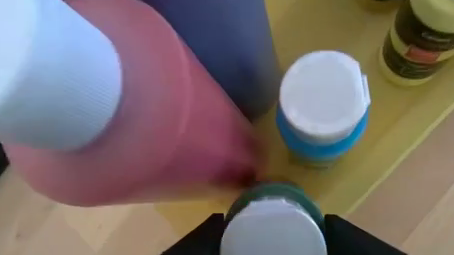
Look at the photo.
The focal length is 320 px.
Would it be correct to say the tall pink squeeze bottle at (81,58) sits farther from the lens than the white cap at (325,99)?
No.
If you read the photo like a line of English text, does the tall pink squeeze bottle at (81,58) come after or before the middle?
Before.
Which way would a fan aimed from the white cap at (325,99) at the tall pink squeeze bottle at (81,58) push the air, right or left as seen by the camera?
Left.
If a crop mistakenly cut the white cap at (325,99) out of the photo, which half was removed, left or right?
Right.
